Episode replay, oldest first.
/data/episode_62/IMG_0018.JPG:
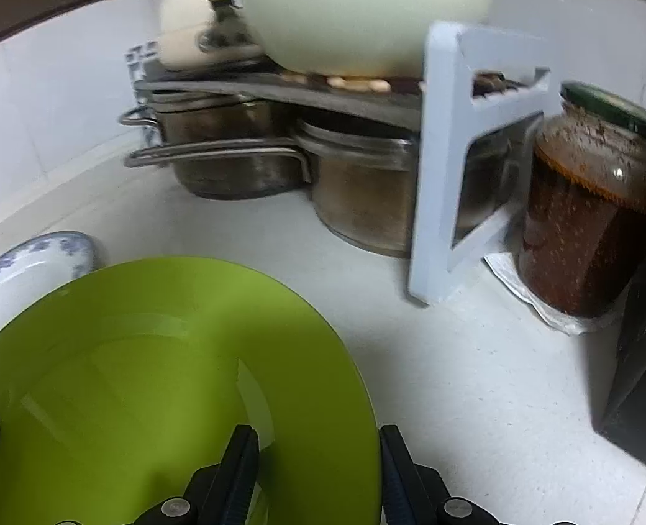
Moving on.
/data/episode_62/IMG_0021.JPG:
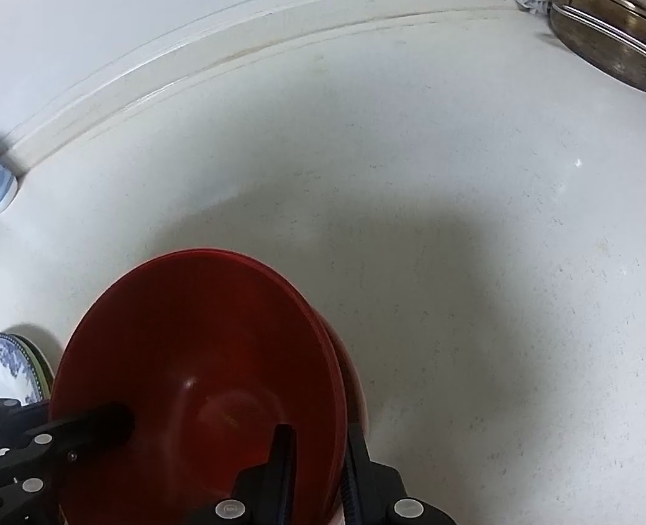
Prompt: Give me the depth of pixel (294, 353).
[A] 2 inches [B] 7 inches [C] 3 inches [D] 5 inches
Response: D

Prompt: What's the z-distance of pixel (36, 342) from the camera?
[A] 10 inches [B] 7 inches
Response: A

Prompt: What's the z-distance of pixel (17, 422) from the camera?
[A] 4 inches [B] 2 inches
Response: A

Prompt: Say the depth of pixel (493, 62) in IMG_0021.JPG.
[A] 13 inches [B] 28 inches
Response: A

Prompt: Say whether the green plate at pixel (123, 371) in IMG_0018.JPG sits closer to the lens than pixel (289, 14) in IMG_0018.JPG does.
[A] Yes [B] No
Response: A

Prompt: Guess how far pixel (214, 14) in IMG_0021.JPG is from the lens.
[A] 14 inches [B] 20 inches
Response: A

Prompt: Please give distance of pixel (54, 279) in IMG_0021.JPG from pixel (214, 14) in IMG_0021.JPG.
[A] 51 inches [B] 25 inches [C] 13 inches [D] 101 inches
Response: C

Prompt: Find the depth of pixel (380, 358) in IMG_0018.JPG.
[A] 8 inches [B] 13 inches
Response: A

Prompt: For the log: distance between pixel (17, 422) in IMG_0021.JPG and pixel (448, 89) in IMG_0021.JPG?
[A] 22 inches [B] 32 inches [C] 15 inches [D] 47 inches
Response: C

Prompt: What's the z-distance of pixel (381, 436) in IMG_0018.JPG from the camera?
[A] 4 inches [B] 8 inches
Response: A

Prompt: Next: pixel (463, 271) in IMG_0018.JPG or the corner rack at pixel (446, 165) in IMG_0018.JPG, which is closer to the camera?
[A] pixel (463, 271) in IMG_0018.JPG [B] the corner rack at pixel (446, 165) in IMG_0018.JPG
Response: B

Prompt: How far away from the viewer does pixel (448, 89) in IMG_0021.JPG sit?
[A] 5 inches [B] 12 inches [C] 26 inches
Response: B

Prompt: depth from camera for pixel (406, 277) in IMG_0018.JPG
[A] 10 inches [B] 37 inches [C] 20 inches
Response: A

